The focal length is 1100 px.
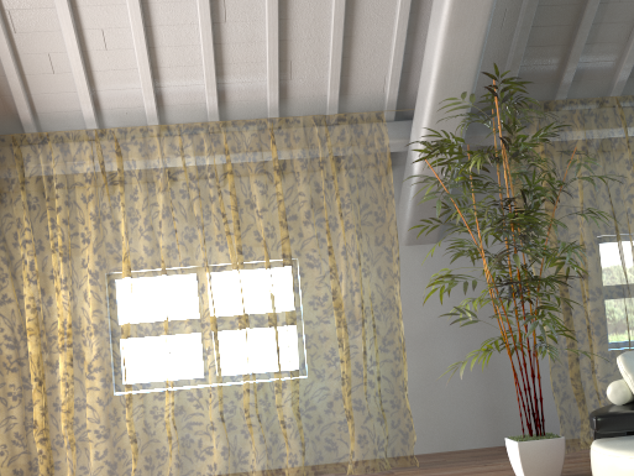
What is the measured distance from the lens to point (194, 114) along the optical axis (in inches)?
312

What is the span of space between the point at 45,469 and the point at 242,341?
18.6 ft

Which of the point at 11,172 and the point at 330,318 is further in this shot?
the point at 11,172

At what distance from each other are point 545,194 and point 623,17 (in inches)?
71.9

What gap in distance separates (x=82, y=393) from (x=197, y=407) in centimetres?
190

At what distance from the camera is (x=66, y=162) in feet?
51.7

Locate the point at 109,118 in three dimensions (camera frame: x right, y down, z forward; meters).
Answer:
(-1.47, -0.85, 7.87)

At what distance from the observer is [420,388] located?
8598 mm

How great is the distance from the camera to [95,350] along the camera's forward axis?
15383 millimetres

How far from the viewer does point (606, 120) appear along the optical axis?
42.8 ft

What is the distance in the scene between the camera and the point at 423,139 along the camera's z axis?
24.6 feet

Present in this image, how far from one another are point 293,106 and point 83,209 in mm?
8339

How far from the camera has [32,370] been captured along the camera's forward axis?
2078 cm

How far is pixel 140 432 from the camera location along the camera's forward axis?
1506 centimetres

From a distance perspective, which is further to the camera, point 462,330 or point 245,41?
point 462,330

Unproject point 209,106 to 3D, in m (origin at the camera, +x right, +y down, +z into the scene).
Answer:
(-0.75, -0.92, 7.77)

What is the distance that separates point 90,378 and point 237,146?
153 inches

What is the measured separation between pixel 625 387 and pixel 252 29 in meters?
3.38

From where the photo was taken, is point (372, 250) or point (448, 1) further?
point (372, 250)

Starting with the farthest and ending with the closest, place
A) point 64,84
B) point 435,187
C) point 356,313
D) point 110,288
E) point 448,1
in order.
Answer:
1. point 110,288
2. point 356,313
3. point 435,187
4. point 64,84
5. point 448,1

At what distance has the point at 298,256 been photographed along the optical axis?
1461 centimetres

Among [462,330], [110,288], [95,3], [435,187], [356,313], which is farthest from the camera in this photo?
[110,288]

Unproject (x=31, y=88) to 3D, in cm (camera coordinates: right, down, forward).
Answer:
(-192, -101, 751)
